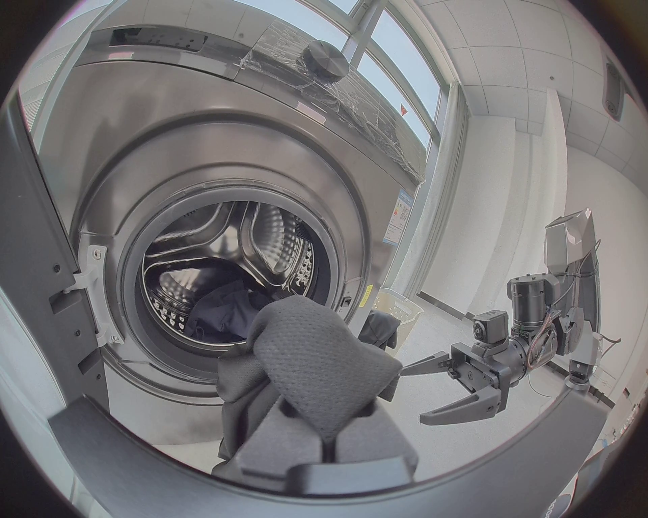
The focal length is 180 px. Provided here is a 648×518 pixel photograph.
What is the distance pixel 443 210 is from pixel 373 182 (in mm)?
2037

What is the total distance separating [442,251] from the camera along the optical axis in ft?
6.508

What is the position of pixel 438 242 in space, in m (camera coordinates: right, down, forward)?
(1.434, -0.200, 1.949)

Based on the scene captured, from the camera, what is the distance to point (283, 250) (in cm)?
56.2

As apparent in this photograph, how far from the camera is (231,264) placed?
45.9 centimetres

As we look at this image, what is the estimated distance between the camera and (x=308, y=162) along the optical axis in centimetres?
19.9

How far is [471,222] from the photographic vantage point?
1740mm

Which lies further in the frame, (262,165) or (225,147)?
(262,165)

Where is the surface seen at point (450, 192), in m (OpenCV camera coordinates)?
(1.498, -0.793, 1.733)

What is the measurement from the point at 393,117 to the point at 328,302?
1.121 feet

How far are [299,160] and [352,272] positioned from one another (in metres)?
0.210

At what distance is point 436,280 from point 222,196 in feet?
8.070

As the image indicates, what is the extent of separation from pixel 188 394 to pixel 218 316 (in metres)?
0.181

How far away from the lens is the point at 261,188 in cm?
17.7

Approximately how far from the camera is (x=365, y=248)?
0.312 m

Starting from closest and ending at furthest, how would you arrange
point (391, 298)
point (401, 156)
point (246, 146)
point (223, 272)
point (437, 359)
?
point (246, 146), point (437, 359), point (401, 156), point (223, 272), point (391, 298)

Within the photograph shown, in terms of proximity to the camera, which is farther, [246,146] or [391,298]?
[391,298]

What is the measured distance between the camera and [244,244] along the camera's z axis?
45.6 centimetres

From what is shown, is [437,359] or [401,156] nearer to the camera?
[437,359]

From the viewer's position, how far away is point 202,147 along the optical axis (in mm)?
131

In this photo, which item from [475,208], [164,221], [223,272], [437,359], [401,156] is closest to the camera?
[164,221]

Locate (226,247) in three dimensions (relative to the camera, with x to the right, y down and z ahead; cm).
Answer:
(-26.0, -2.9, 43.3)

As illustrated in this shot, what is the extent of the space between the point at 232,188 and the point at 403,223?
32.8cm
